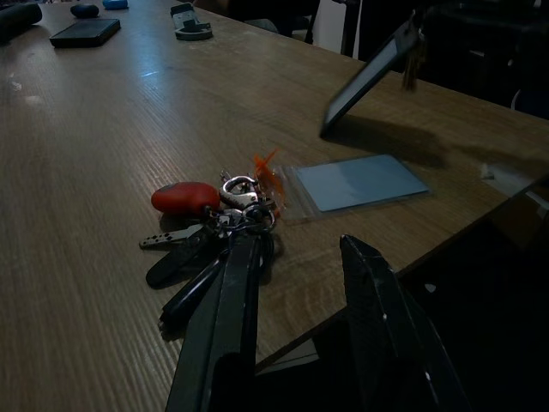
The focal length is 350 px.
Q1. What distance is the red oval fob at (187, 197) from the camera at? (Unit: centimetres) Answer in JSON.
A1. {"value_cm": 21.5}

